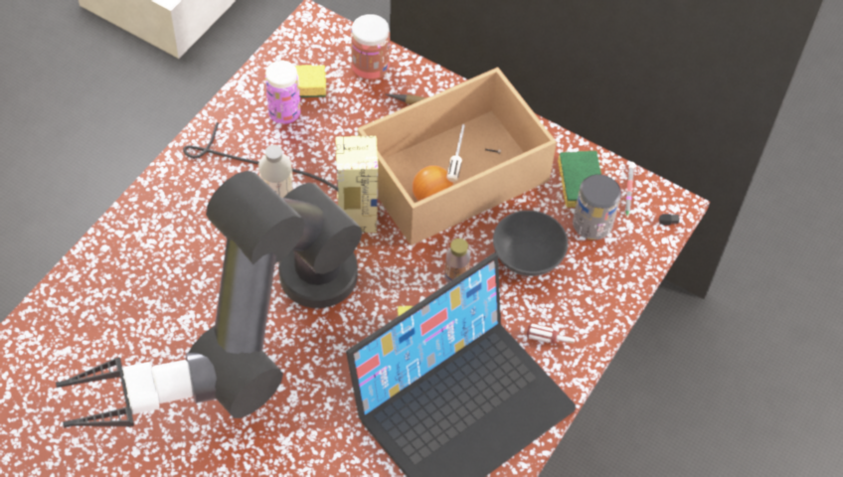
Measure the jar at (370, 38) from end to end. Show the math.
Real span: about 12.5 cm
Opposite edges: (370, 15), (370, 79)
Apparent span = 79 - 15 = 64 px
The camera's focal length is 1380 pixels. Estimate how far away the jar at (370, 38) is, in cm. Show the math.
Distance = focal length * real span / apparent span = 1380 * 12.5 / 64 = 269.5 cm
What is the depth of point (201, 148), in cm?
260.4
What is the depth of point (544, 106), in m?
3.230
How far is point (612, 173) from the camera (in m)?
2.614
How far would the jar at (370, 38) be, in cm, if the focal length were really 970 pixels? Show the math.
Distance = focal length * real span / apparent span = 970 * 12.5 / 64 = 189.5 cm
